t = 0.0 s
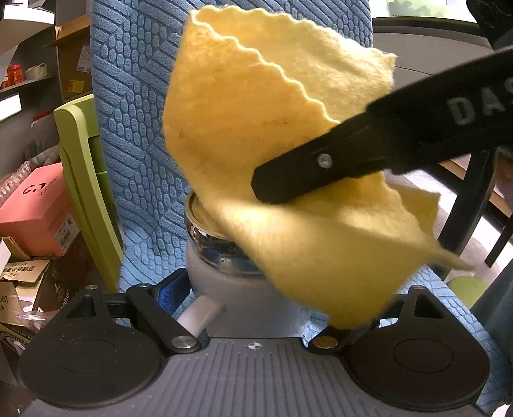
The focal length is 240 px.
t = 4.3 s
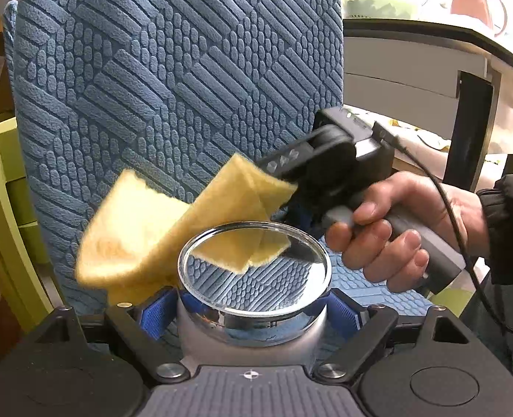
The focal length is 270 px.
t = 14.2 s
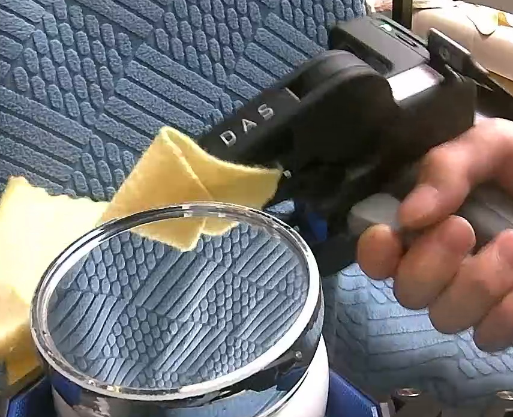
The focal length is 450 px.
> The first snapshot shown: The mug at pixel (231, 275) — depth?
Approximately 9.9 centimeters
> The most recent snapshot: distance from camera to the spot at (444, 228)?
Approximately 15.9 centimeters
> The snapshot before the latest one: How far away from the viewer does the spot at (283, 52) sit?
Approximately 25.7 centimeters
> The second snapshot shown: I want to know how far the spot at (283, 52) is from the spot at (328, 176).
Approximately 16.4 centimeters
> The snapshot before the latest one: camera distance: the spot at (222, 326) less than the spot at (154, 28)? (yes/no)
Yes
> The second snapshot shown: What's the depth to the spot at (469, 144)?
Approximately 33.0 centimeters
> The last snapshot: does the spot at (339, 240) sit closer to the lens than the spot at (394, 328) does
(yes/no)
Yes
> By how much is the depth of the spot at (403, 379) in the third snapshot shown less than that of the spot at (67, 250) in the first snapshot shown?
25.1 centimeters
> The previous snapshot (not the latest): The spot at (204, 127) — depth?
Approximately 24.2 centimeters
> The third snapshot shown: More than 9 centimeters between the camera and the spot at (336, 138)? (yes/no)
Yes
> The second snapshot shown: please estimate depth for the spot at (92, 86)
Approximately 17.1 centimeters
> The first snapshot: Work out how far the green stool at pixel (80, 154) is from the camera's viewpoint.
Approximately 30.5 centimeters
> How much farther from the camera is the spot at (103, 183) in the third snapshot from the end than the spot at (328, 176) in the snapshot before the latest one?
18.2 centimeters
